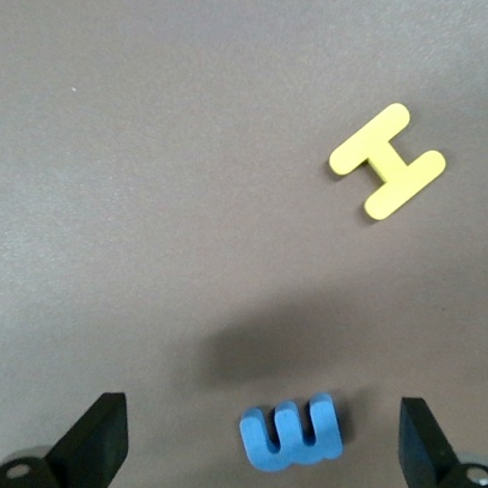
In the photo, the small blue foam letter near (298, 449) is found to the right of the gripper.
